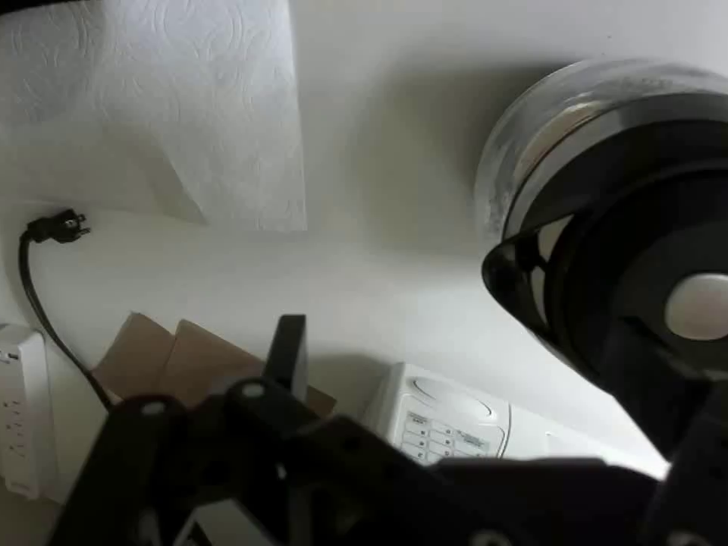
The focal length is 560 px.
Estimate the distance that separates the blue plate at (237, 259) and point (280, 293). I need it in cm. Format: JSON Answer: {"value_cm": null}
If I'm looking through this camera, how far away is the round silver button? I need it in cm. Format: JSON Answer: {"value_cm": 20.0}
Determine the distance from point (477, 92) to point (450, 436). I need it in cm. Format: JSON Answer: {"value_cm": 24.9}
